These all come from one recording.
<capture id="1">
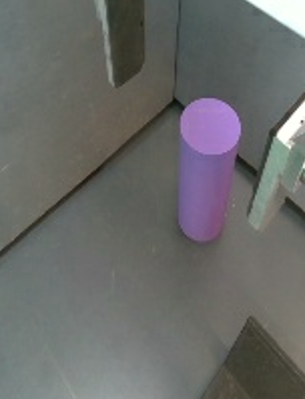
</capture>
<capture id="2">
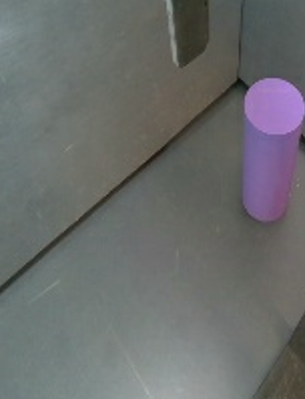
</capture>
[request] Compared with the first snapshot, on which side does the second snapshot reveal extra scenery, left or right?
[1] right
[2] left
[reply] 2
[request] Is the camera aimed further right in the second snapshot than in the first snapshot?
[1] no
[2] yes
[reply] 1
